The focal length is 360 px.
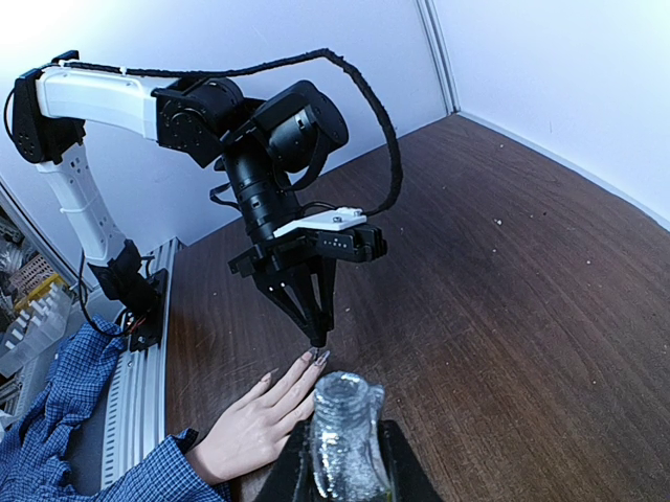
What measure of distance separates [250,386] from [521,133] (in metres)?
0.640

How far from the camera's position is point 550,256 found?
0.383m

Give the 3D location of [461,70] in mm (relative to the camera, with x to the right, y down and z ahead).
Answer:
(269, -395, 689)

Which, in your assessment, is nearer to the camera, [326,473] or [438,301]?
[326,473]

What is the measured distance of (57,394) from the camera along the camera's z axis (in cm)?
41.7

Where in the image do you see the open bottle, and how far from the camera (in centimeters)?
(340, 424), 7.2 centimeters

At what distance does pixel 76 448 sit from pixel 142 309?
0.905 feet

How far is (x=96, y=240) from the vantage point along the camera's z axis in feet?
1.460

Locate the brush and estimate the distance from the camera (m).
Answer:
(317,337), 0.338 m

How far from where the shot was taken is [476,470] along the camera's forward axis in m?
0.251

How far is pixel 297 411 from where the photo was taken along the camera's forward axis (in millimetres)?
335

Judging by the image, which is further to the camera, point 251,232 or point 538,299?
point 538,299

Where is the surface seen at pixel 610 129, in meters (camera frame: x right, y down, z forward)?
(0.393, -0.173, 0.391)

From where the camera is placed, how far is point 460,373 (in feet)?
1.070

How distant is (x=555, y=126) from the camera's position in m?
0.505

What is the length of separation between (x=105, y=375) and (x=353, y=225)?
1.658 feet

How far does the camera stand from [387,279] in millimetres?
456

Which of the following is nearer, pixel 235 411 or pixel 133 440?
pixel 235 411

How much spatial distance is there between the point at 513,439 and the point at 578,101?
1.571ft
